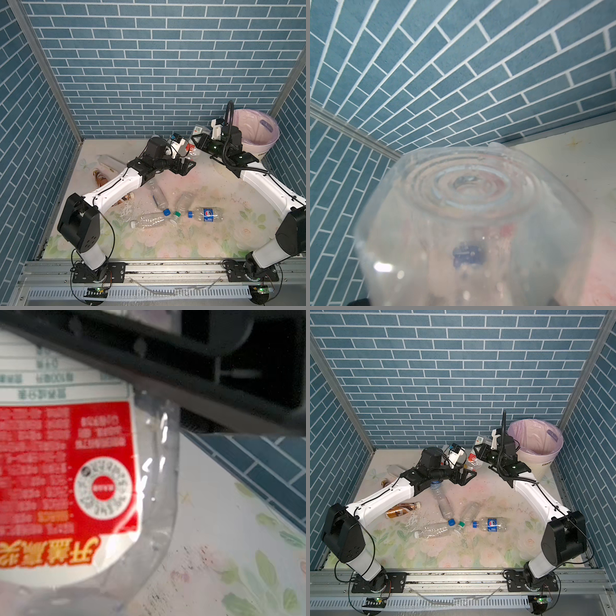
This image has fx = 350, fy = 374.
Between the spot at pixel (x=216, y=605) and the red-label bottle @ (x=42, y=468), how far is it?
The distance is about 0.409 m.
Camera-to-red-label bottle @ (x=42, y=468) range?
The depth is 0.088 m.
distance from the spot at pixel (x=55, y=340) to the spot at pixel (x=211, y=337)?
roughly 0.035 m
distance from the spot at pixel (x=177, y=400) to the spot at pixel (x=173, y=595)?
Somewhere around 0.379 m.
In this image, is the spot at pixel (x=55, y=340) over 0.2 m away from the camera?
no
What depth would a depth sensor at the camera report for the spot at pixel (x=8, y=463)?
0.086 m from the camera.
Which is closer to the camera if you compare the spot at pixel (x=216, y=605) and the spot at pixel (x=211, y=337)?
That's the spot at pixel (x=211, y=337).
Am I right that the spot at pixel (x=90, y=443) is closer to the camera than the spot at pixel (x=173, y=595), or not?
yes
